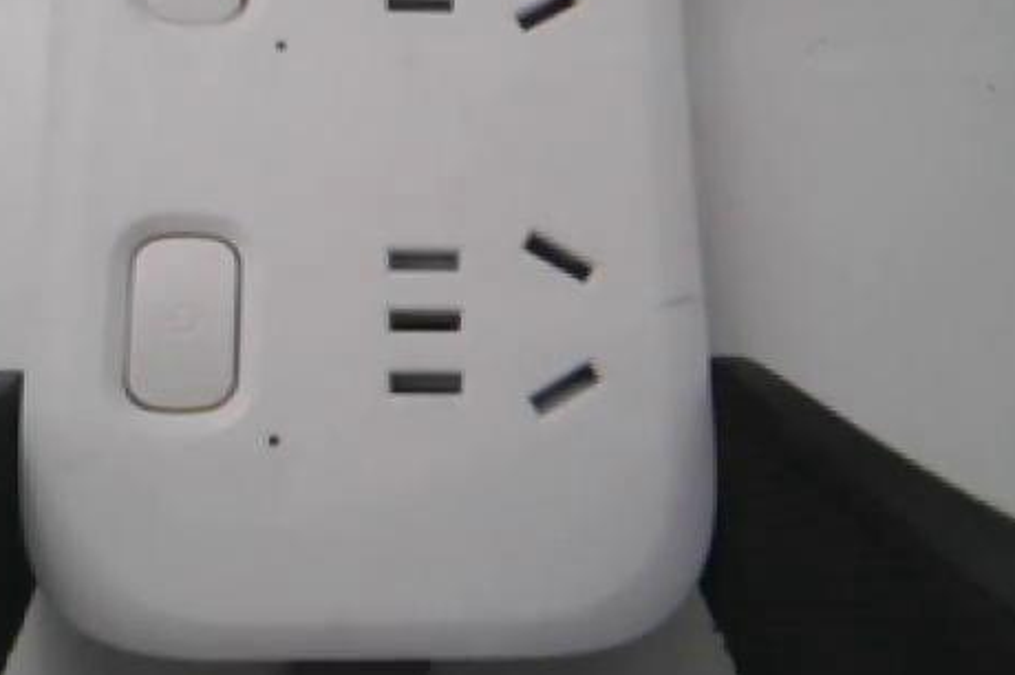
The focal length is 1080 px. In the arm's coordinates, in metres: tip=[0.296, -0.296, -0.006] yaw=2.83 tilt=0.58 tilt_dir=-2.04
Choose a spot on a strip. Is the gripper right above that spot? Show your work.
Strip: pixel (360, 537)
Where the gripper would land: (370, 487)
Gap right in the picture ≈ -0.003 m
Gap up in the picture ≈ -0.003 m
Picture right, in the arm's axes = (cos(yaw), sin(yaw)) = (cos(2.83), sin(2.83)) = (-0.952, 0.307)
Picture up, in the arm's axes = (-sin(yaw), cos(yaw)) = (-0.307, -0.952)
Move = gap right * picture right + gap up * picture up = -0.003 * (-0.952, 0.307) + (-0.003) * (-0.307, -0.952) = (0.004, 0.002) m
Target = tip + move = (0.296, -0.296) + (0.004, 0.002) = (0.300, -0.294) m
Length of the move = sqrt(0.004^2 + 0.002^2) = 0.004 m
Lined up (within 0.02 m)? 0.004 < 0.02, so yes
